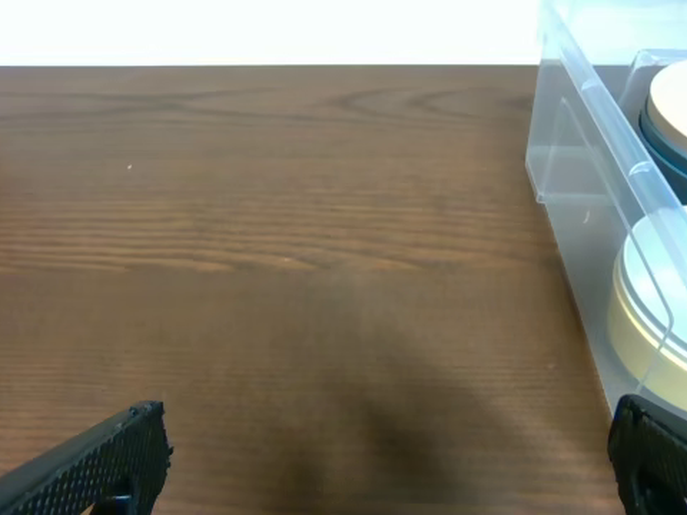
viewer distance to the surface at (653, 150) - 30.1 centimeters
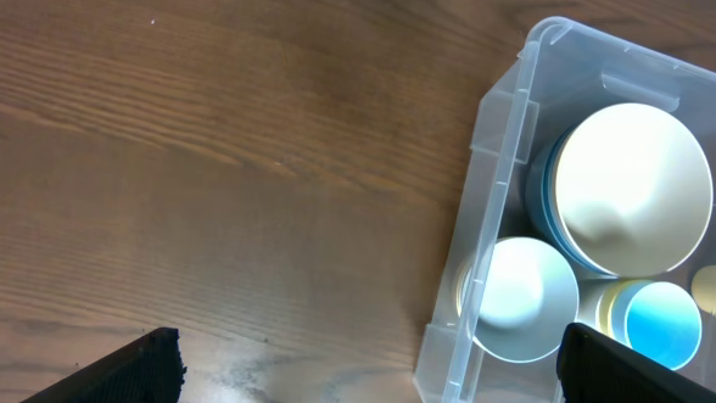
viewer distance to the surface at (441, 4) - 47.3 centimeters
